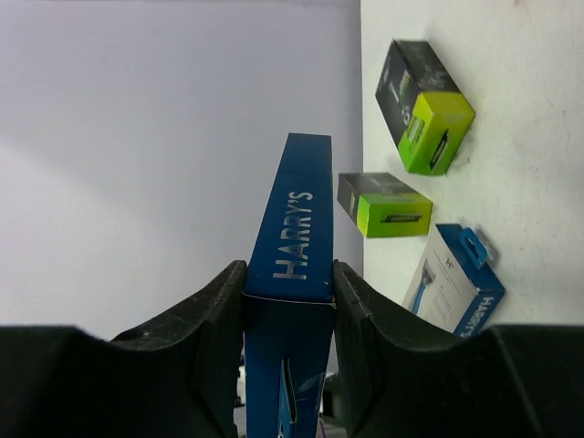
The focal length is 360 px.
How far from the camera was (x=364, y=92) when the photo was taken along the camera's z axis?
812mm

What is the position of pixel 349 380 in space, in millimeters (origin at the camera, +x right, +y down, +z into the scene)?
(15, 41, 91)

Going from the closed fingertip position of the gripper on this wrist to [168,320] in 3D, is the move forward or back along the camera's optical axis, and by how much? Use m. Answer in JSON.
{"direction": "back", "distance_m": 0.066}

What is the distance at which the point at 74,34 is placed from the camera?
2.539 feet

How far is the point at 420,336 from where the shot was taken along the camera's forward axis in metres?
0.07

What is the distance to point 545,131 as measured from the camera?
1.064 feet

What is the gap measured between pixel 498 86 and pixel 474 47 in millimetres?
70

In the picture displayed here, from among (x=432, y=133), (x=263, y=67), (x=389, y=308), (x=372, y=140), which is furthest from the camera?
(x=263, y=67)

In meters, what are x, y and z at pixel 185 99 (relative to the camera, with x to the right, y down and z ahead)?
(-0.238, -0.270, 0.815)

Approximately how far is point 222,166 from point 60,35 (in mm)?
444

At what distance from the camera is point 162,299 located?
82.9cm

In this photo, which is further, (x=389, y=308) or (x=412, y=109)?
(x=412, y=109)

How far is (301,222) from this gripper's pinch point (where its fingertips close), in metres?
0.03

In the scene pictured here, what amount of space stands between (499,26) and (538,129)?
0.13 meters

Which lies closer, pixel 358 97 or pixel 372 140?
pixel 372 140

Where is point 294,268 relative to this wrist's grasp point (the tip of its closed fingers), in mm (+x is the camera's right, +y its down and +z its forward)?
(4, 1, -12)

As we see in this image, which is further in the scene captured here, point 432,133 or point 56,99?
point 56,99

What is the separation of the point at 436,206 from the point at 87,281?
2.448 feet

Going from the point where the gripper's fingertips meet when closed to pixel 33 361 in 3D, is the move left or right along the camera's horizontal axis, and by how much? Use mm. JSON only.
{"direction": "left", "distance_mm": 20}

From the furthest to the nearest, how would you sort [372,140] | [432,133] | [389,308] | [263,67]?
[263,67], [372,140], [432,133], [389,308]

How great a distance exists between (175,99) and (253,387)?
0.78 m

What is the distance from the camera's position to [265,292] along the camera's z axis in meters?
0.13

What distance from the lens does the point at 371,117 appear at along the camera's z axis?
2.524ft

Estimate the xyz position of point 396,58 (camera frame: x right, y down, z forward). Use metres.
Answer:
(0.153, -0.228, 0.513)

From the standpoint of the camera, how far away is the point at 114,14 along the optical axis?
2.569 ft

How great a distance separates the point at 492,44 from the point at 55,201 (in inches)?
33.68

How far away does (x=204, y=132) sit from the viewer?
0.82 metres
